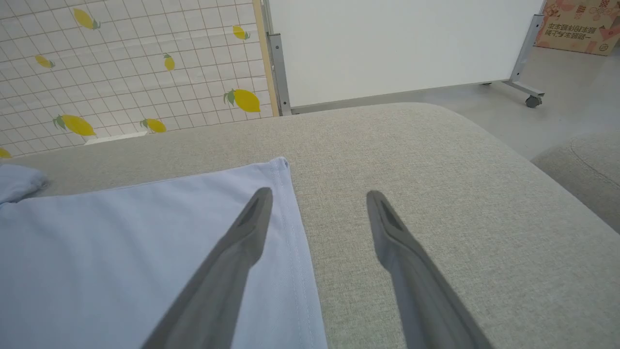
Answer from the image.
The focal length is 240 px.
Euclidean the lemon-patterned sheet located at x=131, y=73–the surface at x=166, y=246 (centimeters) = 78.7
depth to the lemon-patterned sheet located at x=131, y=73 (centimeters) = 73.3
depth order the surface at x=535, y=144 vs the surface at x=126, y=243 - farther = surface at x=535, y=144
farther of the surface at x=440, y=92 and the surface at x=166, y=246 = surface at x=440, y=92
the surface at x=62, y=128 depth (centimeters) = 79.3
